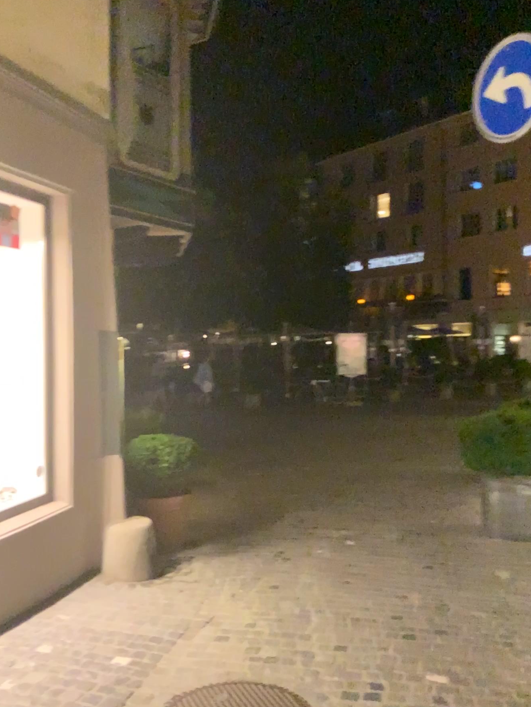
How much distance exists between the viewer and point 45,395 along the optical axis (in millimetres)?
4710

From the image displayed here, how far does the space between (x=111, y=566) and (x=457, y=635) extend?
2.46 metres

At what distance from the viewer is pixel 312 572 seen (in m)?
4.83

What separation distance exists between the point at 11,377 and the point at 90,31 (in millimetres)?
2629

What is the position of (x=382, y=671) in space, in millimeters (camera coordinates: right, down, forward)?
(601, 1642, 3309)

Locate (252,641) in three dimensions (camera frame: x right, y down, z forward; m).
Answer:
(-0.08, 1.68, 3.73)

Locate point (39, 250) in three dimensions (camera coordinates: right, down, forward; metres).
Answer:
(-1.67, -0.76, 4.67)

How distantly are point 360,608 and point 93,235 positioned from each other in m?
3.24

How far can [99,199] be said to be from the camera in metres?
4.77

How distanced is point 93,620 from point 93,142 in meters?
3.31

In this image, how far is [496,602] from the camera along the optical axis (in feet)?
13.7

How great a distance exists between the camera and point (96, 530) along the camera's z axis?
490 cm

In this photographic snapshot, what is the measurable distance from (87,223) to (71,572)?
8.33 ft

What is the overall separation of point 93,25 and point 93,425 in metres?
3.01

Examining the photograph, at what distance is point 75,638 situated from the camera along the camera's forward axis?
148 inches

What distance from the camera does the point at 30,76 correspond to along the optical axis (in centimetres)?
398

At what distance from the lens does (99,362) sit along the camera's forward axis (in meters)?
4.93

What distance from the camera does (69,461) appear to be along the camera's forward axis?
4686 mm
